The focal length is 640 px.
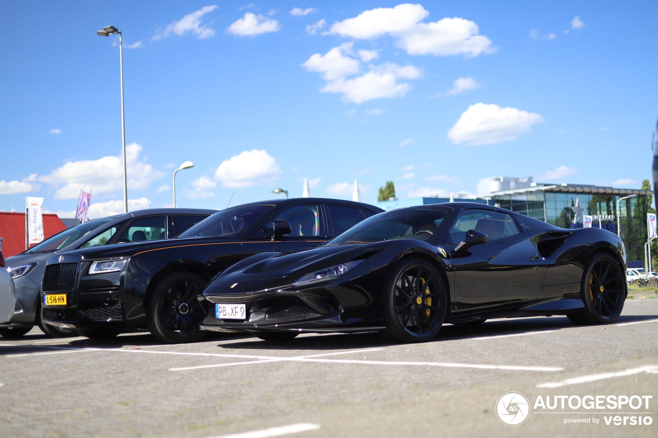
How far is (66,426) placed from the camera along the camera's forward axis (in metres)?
2.85

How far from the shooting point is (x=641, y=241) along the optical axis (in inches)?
2810

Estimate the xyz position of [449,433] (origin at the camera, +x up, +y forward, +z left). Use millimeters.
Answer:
(-834, 2502, -467)

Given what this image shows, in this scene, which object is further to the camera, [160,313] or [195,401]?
[160,313]

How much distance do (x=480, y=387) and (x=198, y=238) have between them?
4.49 metres

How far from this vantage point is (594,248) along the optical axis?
726 cm

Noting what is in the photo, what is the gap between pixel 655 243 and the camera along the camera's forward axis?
7012cm

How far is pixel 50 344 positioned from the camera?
7.36 metres

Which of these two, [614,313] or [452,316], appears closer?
[452,316]

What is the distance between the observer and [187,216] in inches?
347

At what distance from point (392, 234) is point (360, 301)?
121cm

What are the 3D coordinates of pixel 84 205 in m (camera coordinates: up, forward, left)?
(0.53, 26.03, 9.90)

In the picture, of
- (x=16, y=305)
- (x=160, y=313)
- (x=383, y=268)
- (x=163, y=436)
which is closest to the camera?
(x=163, y=436)

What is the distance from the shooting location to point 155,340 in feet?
23.1

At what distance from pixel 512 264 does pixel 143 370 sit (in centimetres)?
376

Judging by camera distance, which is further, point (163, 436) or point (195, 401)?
point (195, 401)

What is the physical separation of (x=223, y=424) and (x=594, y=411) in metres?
1.63

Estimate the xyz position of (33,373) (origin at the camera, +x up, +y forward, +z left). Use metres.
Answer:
(-1.12, 4.66, 2.14)

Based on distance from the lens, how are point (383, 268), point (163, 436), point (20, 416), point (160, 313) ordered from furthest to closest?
1. point (160, 313)
2. point (383, 268)
3. point (20, 416)
4. point (163, 436)

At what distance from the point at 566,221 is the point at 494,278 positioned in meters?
63.6

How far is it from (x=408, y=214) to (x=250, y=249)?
74.2 inches

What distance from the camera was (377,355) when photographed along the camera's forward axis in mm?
4727

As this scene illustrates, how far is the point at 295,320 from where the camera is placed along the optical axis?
207 inches
